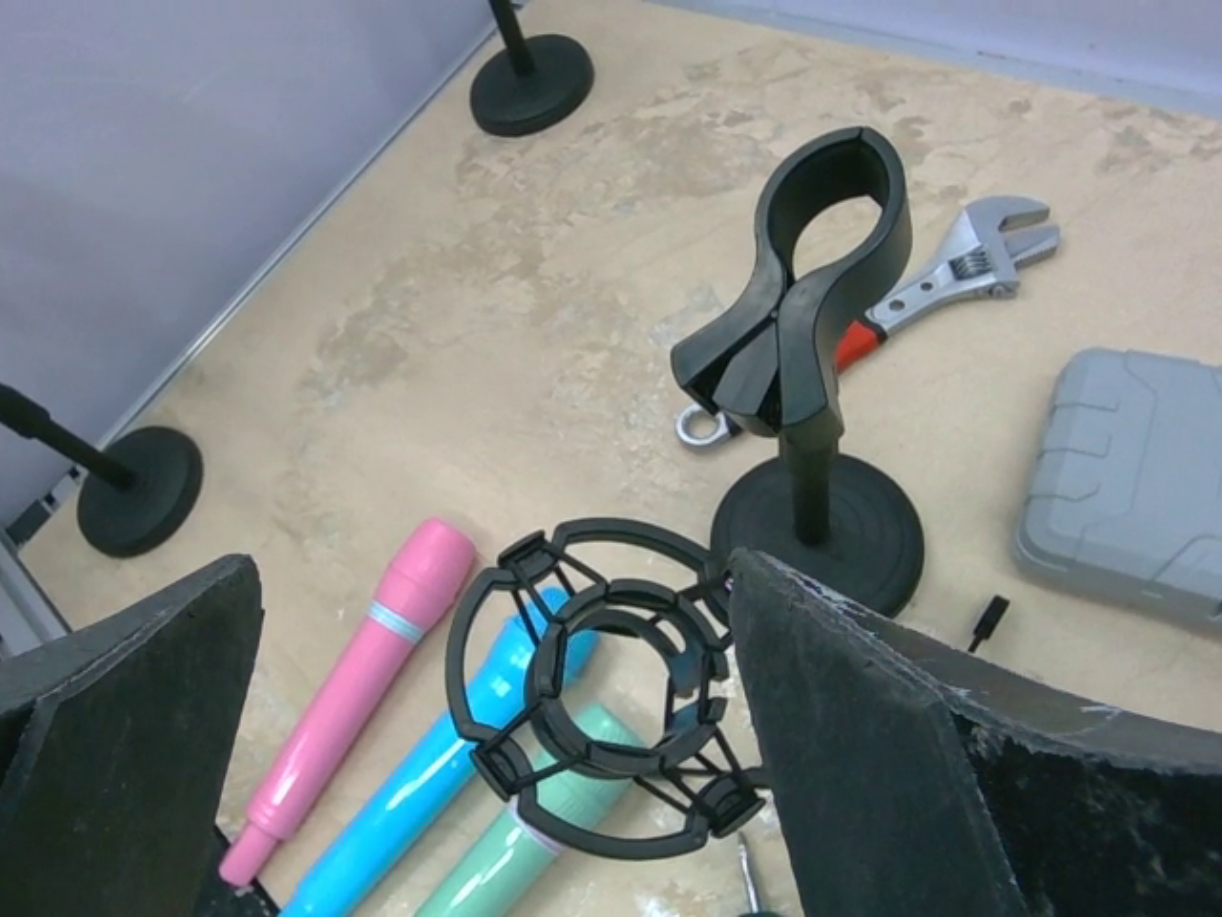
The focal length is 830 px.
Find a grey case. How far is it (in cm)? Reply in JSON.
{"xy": [1152, 530], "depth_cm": 36.1}
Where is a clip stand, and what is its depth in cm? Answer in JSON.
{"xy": [533, 81], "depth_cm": 69.8}
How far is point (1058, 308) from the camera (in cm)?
47.1
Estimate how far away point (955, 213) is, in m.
0.52
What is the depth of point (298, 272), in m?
0.71
